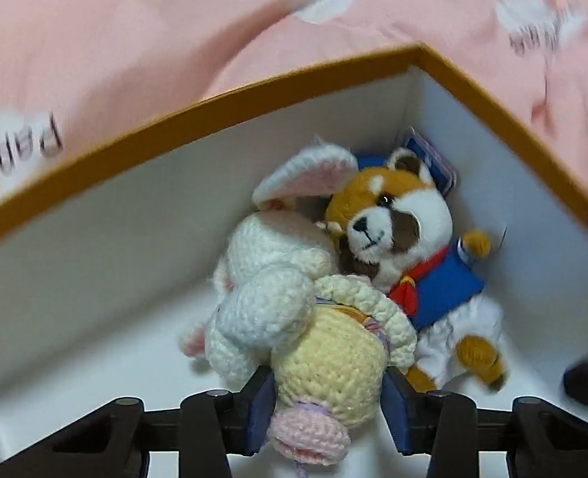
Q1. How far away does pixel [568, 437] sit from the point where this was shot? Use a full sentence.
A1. From the viewpoint of this photo, pixel [568, 437] is 69 mm away.

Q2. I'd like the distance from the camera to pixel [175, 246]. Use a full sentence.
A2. The distance from the camera to pixel [175, 246] is 196 mm.

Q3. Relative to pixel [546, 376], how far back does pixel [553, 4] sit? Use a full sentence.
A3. From the viewpoint, pixel [553, 4] is farther than pixel [546, 376] by approximately 162 mm.

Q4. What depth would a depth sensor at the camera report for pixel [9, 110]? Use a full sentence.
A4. Relative to the camera, pixel [9, 110] sits at a depth of 228 mm.

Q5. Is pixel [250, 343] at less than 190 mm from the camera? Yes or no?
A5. Yes

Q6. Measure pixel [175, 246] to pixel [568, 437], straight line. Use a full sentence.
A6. The segment joining pixel [175, 246] and pixel [568, 437] has a length of 178 mm.

